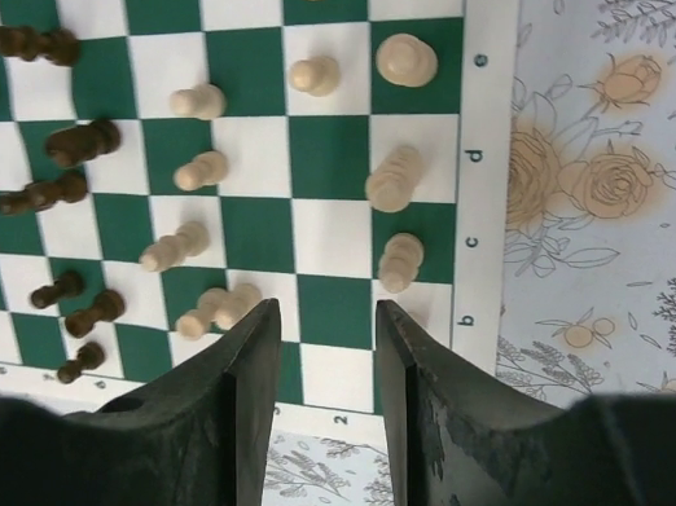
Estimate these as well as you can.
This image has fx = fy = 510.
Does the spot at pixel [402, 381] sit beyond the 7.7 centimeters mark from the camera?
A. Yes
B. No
A

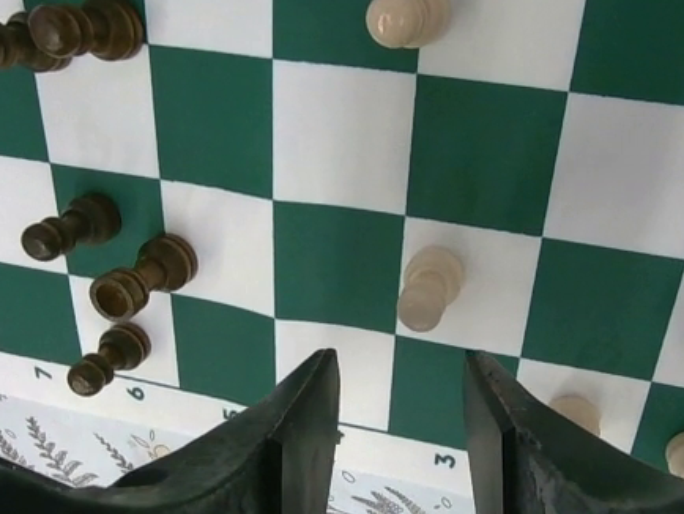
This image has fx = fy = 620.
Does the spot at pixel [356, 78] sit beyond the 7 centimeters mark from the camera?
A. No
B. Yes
B

